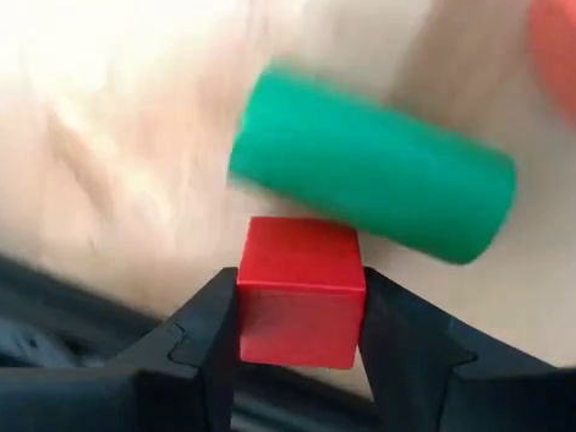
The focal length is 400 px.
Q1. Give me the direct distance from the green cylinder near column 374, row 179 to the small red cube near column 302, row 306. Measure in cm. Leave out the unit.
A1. 3.3

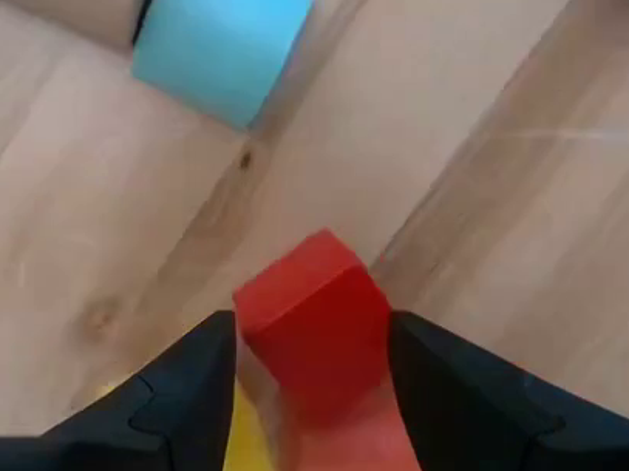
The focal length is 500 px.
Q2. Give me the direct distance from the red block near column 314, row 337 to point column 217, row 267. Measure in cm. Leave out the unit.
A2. 3.4

